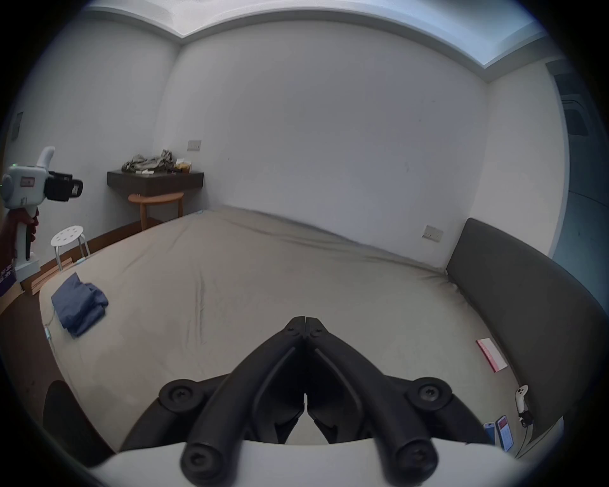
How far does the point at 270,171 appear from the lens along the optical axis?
1.30 metres

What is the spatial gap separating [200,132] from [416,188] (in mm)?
1889

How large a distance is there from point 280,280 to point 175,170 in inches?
52.51

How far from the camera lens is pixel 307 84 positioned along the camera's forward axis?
3.281ft

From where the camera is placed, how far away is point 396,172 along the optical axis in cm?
111.6

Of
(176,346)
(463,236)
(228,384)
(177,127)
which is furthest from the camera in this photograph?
(177,127)

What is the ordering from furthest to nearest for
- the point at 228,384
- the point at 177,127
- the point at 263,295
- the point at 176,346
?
1. the point at 177,127
2. the point at 263,295
3. the point at 176,346
4. the point at 228,384

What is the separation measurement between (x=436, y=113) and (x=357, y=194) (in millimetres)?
936

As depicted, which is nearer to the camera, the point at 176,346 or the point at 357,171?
the point at 176,346

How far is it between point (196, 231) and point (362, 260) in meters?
0.98

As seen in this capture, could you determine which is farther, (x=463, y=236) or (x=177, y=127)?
(x=177, y=127)

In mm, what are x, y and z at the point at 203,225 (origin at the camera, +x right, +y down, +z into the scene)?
(-612, -114, 990)

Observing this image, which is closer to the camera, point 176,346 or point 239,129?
point 176,346

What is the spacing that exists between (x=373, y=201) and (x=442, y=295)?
79.5 centimetres

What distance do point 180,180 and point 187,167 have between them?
16.9cm

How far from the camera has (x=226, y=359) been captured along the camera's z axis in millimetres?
347

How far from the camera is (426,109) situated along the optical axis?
884mm

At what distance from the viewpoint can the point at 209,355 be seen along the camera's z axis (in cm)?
33.9

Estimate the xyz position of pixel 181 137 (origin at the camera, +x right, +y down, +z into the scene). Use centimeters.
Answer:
(-122.6, -107.0, 132.5)

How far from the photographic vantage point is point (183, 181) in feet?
3.96

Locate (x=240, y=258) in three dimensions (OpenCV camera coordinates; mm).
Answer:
(-282, 63, 769)

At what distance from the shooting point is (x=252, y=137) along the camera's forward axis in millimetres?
1228

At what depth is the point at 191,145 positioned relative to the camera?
134.0 cm
